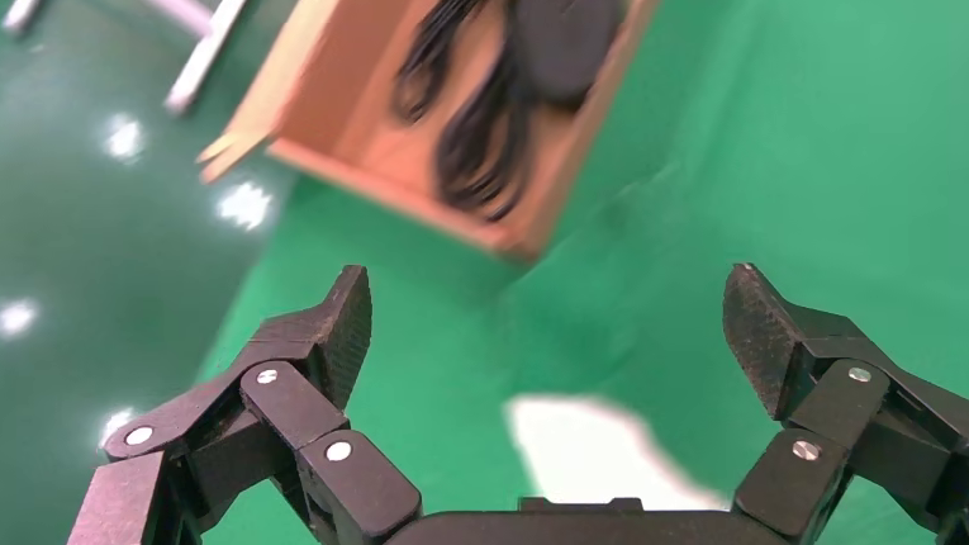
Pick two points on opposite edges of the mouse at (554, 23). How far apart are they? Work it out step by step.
Real span ≈ 6.3 cm
Edges: (516, 23), (621, 23)
Span in pixels = 621 - 516 = 105 px
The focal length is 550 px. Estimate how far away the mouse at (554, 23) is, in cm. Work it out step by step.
Distance = focal length · real span / span in pixels = 550 · 6.3 / 105 = 33.0 cm
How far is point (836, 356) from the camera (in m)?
0.11
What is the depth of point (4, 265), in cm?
147.6
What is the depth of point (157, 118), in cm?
143.3
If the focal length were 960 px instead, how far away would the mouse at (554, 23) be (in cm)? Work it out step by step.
Distance = focal length · real span / span in pixels = 960 · 6.3 / 105 = 57.6 cm
